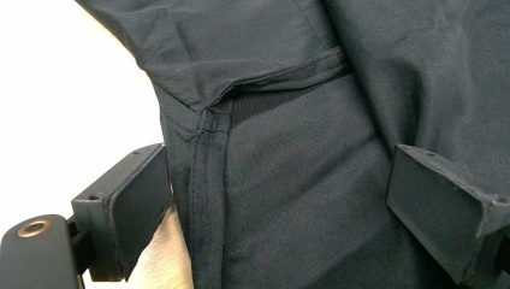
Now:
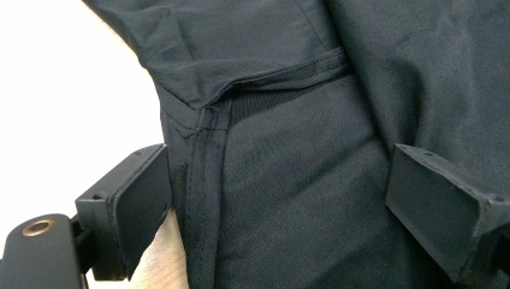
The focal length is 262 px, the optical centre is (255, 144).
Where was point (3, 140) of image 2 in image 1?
[25, 138]
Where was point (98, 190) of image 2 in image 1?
on the gripper
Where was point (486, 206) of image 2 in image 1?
on the gripper
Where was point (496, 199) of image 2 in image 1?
on the gripper
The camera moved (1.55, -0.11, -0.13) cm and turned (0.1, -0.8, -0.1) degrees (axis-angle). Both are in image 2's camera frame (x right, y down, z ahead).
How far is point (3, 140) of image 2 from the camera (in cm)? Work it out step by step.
In image 1: (25, 138)
Lens distortion: small
With the camera's turn undone = (25, 138) rotated by (-0.1, 0.8, 0.1) degrees = (31, 138)
Disparity in x = 31 - 3 = 28 px
Pixels from centre = 31 - 255 = -224 px
Depth = (focal length * move right - pixels from centre * move ahead) / disparity = (262 * 1.55 - (-224) * (-0.13)) / 28 = (406.1 - 29.12) / 28 = 376.98 / 28 = 13.5 cm
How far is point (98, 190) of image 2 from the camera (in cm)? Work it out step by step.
In image 1: it moves with the camera, so can't triangulate
Depth by eye ~ 6.4 cm
